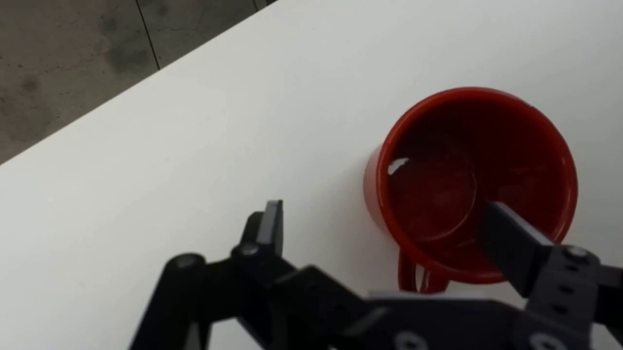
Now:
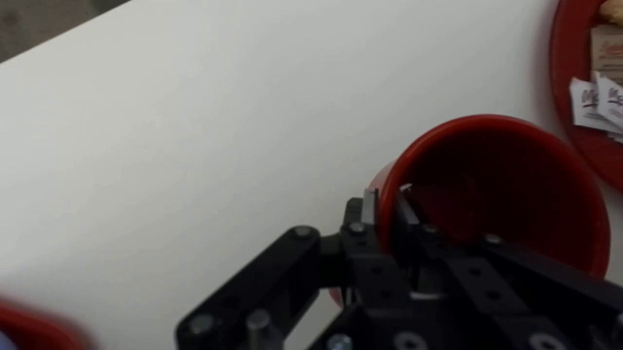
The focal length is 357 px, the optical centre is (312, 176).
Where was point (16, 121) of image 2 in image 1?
[38, 218]
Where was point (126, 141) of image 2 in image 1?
[169, 231]
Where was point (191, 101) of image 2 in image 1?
[244, 176]
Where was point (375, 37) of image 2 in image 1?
[458, 80]
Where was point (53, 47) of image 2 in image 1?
[79, 127]
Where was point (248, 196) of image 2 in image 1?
hidden
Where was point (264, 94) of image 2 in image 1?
[330, 159]
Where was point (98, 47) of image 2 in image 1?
[131, 122]
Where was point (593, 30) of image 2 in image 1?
out of view
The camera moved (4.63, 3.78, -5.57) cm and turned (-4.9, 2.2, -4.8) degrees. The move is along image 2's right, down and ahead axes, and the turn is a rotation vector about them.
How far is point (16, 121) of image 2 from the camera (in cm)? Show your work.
Match in image 1: (38, 218)
Lens distortion: small
Without the rotation = (38, 218) rotated by (4.9, -2.2, 4.8) degrees = (15, 164)
Shift in y = 164 − 121 = 43 px
Pixels from centre = 164 − 176 = -12 px
Depth = (focal length × move down − pixels from centre × move ahead) / shift = (357 × 3.78 − (-12) × (-5.57)) / 43 = (1349.46 − 66.84) / 43 = 1282.62 / 43 = 29.8 cm
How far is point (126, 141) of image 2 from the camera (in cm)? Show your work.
Match in image 1: (169, 231)
Lens distortion: small
Without the rotation = (169, 231) rotated by (4.9, -2.2, 4.8) degrees = (151, 188)
Shift in y = 188 − 141 = 47 px
Pixels from centre = 188 − 176 = 12 px
Depth = (focal length × move down − pixels from centre × move ahead) / shift = (357 × 3.78 − 12 × (-5.57)) / 47 = (1349.46 − (-66.84)) / 47 = 1416.3 / 47 = 30.1 cm
